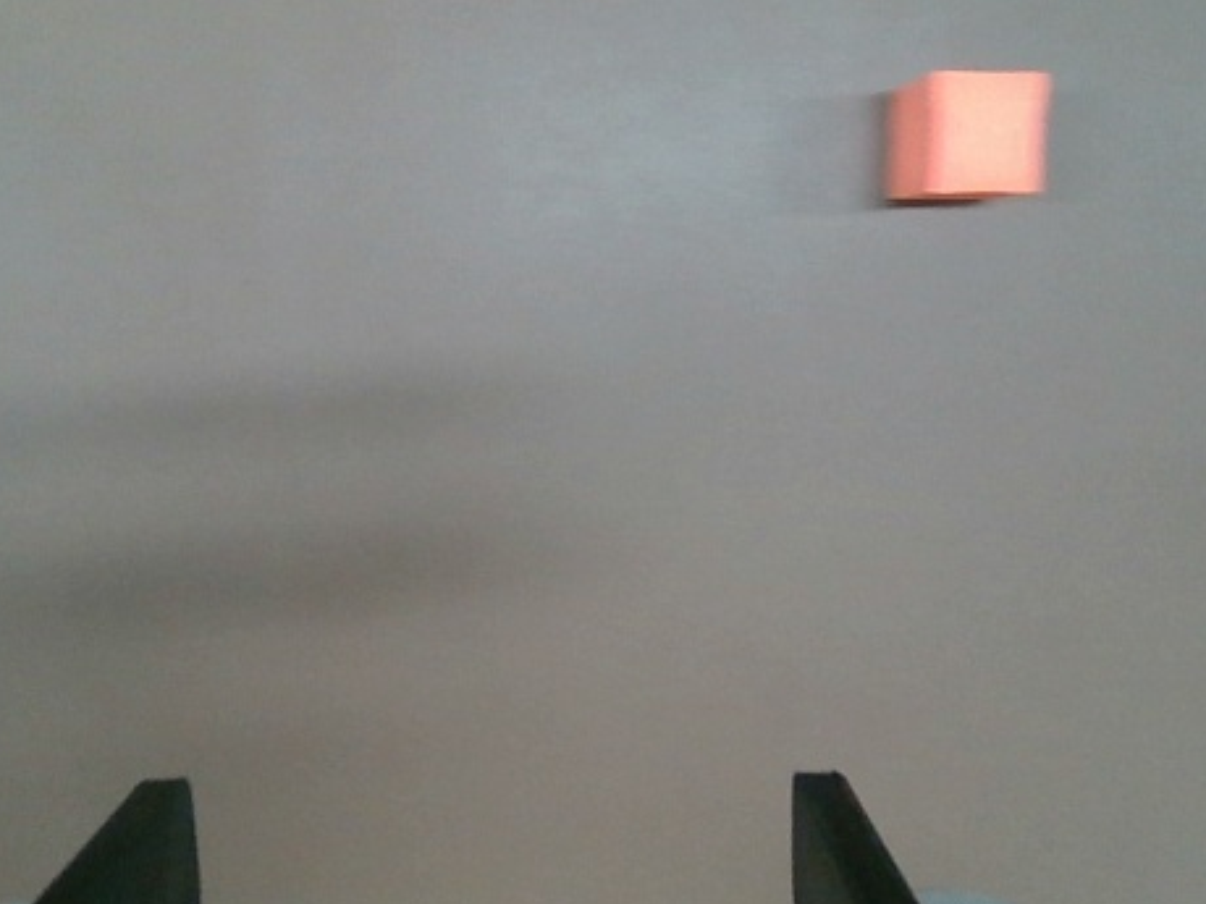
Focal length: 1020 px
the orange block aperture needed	0.086 meters
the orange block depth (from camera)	0.546 meters
